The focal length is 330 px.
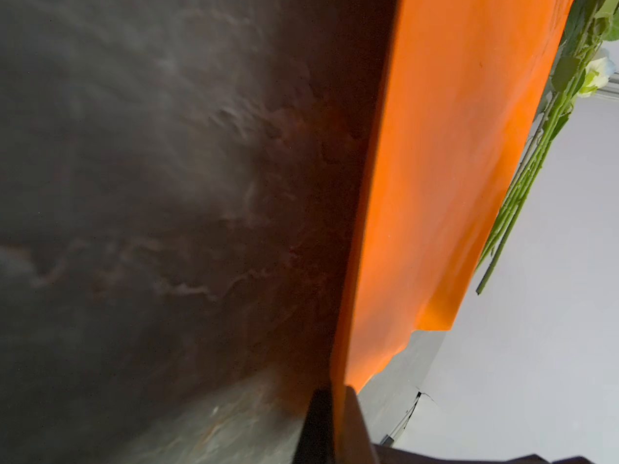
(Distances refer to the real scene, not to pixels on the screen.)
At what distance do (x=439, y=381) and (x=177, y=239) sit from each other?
2.562 feet

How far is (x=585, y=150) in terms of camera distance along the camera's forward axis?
62.7 cm

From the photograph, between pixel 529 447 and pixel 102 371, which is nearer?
pixel 102 371

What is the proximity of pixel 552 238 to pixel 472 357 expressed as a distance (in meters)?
0.280

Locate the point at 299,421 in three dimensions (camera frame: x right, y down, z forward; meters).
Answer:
(-0.004, 0.081, 0.156)

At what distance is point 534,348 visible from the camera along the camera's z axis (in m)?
0.640

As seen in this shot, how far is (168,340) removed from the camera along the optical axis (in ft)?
0.235

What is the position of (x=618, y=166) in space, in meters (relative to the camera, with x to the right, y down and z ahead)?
(0.598, -0.119, 0.602)

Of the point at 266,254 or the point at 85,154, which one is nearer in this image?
the point at 85,154

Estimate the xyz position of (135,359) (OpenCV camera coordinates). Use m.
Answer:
(-0.033, 0.023, 0.067)

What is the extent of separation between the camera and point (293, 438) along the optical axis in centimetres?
16.1

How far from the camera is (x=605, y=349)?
1.939ft

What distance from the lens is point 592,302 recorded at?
604 mm

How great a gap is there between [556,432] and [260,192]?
2.653 feet

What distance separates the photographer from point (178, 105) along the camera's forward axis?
5.2 centimetres

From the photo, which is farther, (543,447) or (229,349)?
(543,447)

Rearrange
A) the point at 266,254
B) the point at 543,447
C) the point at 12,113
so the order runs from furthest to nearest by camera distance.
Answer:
the point at 543,447 > the point at 266,254 > the point at 12,113

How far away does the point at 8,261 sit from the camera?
44 millimetres

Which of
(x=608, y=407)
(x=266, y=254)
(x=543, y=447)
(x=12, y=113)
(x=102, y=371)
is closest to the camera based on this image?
(x=12, y=113)

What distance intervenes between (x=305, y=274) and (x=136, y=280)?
5.4 centimetres

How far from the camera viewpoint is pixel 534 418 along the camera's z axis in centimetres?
63.2

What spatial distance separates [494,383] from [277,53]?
0.786m

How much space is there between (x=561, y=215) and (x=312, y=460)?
764 millimetres
